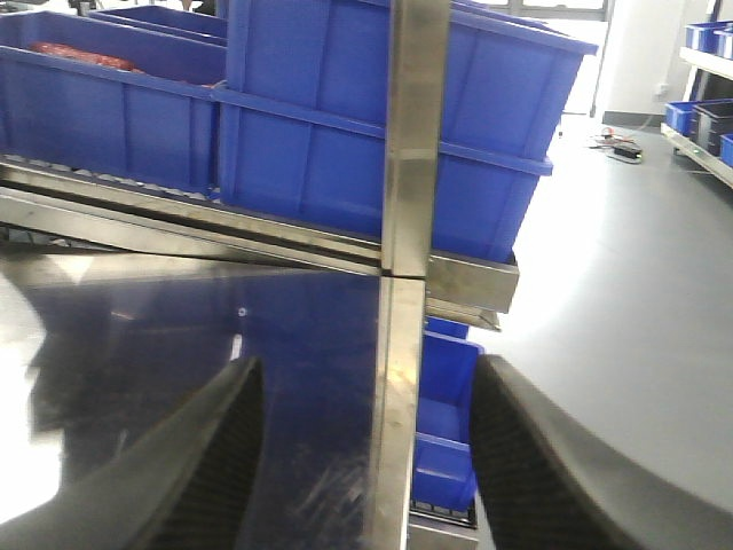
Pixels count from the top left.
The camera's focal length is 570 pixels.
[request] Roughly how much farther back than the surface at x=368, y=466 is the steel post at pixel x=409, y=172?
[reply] 242 mm
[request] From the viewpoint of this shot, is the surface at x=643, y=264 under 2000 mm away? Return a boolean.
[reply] false
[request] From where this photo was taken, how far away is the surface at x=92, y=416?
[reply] 505 mm
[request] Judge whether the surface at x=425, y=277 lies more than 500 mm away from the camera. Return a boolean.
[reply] true
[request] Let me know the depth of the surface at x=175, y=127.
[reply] 859 mm
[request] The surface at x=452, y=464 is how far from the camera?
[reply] 1047 mm
